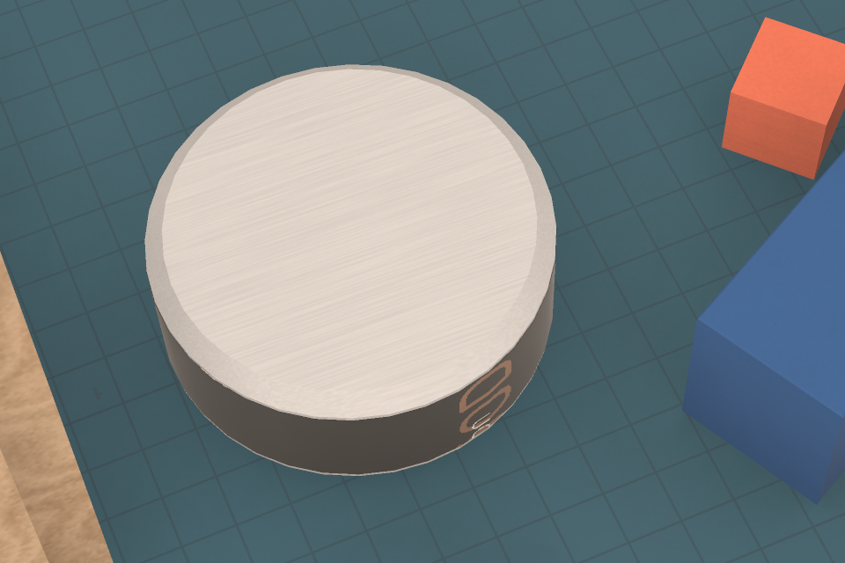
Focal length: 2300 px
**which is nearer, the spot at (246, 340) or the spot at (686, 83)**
spot at (246, 340)

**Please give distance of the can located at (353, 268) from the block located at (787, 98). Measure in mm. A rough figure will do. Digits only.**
106

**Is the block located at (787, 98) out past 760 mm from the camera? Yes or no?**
no

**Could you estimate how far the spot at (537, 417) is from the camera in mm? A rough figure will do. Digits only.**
486

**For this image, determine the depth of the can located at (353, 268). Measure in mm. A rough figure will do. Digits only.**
465

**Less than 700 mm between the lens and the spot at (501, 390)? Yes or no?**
yes

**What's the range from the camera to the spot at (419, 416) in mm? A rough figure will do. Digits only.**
457

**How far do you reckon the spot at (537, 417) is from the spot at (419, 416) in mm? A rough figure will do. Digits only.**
38

